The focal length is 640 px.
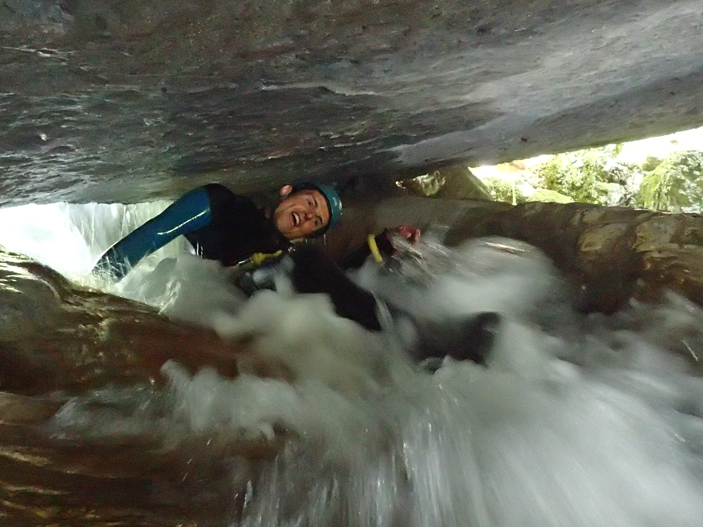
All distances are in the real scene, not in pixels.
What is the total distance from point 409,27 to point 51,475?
71.3 inches

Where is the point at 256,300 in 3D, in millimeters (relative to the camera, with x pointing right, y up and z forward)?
(-657, -261, 4647)

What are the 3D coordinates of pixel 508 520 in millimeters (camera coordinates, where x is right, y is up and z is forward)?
(517, -841, 2094)

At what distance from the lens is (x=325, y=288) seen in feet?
15.3

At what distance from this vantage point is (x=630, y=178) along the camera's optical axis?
28.4 feet

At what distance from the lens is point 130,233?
512 cm

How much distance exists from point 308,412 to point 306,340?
1291mm

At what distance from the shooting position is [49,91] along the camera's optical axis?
235 cm

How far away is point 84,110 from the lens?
2.61 m

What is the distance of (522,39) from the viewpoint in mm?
2560

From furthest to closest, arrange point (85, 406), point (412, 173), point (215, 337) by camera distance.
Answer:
point (412, 173), point (215, 337), point (85, 406)

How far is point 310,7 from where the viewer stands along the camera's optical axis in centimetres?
201

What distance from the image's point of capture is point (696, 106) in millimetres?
4165

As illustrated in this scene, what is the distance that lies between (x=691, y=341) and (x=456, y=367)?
1.18 meters

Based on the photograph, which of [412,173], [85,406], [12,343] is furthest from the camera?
[412,173]

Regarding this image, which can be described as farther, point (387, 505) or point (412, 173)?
point (412, 173)

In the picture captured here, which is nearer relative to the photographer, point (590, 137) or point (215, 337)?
point (215, 337)

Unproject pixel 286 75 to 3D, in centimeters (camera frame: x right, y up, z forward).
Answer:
(-25, 75, 258)

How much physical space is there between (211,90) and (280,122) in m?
0.69

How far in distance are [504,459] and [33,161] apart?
8.21 ft

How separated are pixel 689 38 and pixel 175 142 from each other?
2517 millimetres

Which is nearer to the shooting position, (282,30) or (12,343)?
(282,30)

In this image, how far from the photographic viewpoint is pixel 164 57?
7.29 ft
